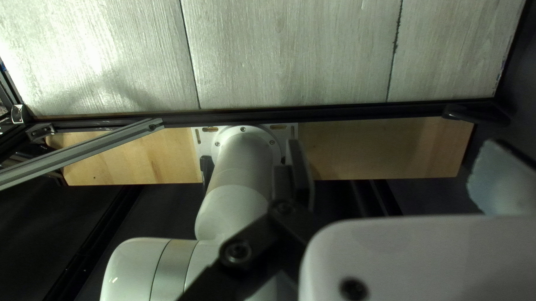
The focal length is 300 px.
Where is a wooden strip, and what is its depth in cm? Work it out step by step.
Location: (455, 31)
Opposite edges: (395, 50), (507, 50)
Span in the image = 507 − 395 = 112 px
Physical span ≈ 15.5 cm
Depth = focal length × physical span ÷ span in the image = 300 × 15.5 ÷ 112 = 41.5 cm
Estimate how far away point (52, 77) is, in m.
0.496
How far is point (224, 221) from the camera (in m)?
0.342
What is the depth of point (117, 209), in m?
0.890
